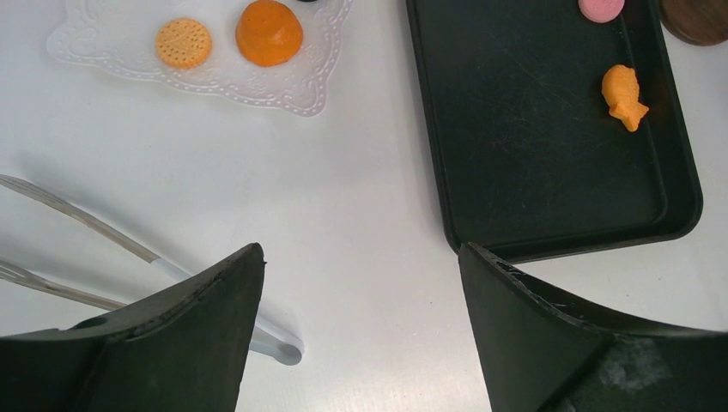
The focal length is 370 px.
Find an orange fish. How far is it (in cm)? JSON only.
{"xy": [620, 86], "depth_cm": 34.8}
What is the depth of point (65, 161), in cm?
32.6
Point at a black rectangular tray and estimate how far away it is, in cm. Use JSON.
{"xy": [560, 184], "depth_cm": 35.1}
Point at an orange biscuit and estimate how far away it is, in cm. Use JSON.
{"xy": [183, 43], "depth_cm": 33.1}
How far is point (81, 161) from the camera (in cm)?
32.7
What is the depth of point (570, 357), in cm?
7.0
